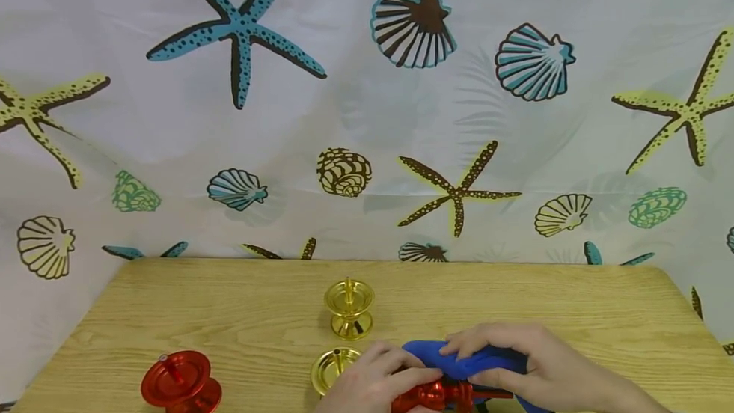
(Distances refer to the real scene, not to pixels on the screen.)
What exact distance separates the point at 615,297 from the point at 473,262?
0.25 metres

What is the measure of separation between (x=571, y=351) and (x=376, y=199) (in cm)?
36.7

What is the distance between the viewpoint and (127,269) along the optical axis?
76.4 cm

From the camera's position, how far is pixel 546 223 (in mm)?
652

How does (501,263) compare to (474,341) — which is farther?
(501,263)

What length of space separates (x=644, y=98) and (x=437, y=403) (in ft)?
1.57

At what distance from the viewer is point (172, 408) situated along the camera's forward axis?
1.742 ft

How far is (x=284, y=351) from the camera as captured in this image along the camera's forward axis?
1.971ft

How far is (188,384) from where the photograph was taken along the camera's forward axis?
19.70 inches

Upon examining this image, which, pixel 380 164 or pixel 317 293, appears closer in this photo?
pixel 380 164

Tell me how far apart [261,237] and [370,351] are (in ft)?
1.32

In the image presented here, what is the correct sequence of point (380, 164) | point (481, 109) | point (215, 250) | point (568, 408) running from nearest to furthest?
point (568, 408) → point (481, 109) → point (380, 164) → point (215, 250)

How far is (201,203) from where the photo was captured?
2.199 ft

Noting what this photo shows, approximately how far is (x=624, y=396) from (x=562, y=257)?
423 millimetres

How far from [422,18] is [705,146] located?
0.45m

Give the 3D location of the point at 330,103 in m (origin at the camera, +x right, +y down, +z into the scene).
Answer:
(-0.045, -0.144, 0.508)

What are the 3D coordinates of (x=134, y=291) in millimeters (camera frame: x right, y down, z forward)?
(-390, 159, 711)

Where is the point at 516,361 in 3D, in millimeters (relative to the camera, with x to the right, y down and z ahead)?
(138, 159, 357)

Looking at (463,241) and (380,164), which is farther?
(463,241)

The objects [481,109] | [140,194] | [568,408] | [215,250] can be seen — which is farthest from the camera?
[215,250]

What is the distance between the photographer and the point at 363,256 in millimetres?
748

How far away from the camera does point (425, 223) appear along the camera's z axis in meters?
0.66

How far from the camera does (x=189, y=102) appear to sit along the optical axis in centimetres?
52.9
